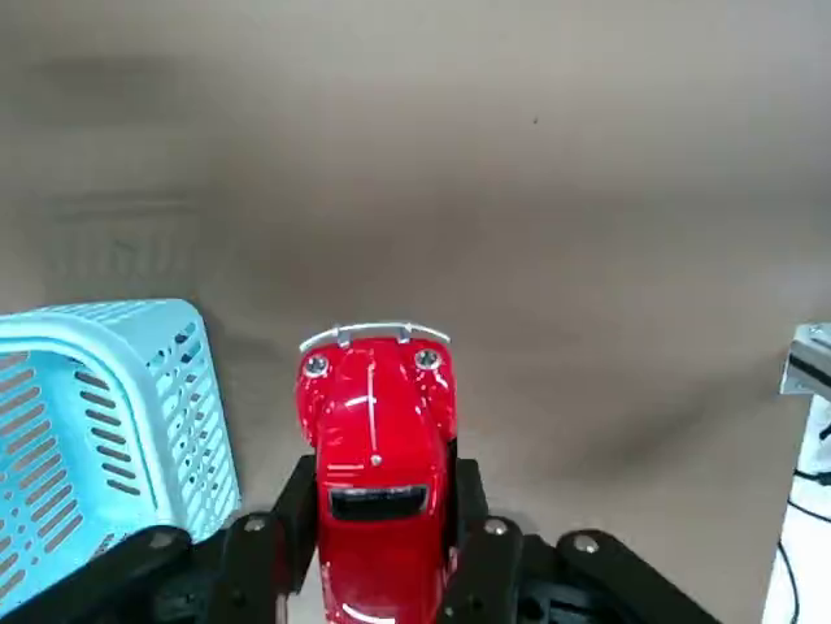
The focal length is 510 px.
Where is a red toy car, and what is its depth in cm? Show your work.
Pixel: (377, 393)
Edges: (317, 473), (452, 473)
Span in pixels = 452 - 317 = 135 px
True span ≈ 3.6 cm
Depth = focal length × true span / span in pixels = 510 × 3.6 / 135 = 13.6 cm
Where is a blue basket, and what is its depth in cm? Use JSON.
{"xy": [151, 445], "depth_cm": 33.5}
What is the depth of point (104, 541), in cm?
54.6
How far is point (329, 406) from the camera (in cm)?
13.7
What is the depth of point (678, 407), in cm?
52.1
